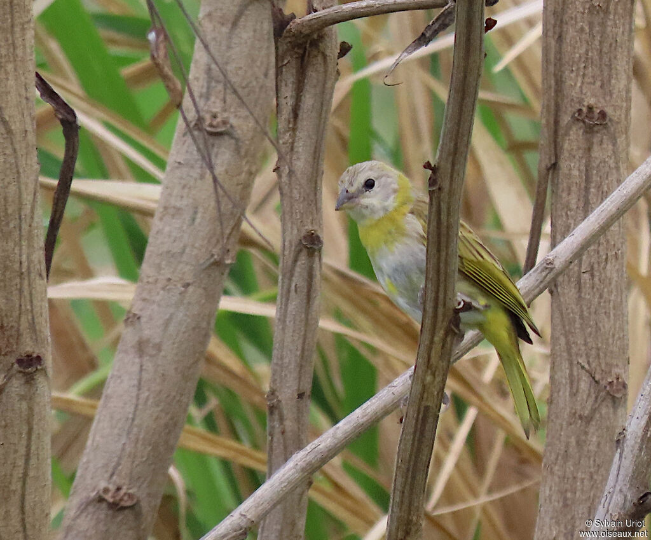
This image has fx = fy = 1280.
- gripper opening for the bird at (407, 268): 4 centimetres.
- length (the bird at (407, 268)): 14 centimetres.
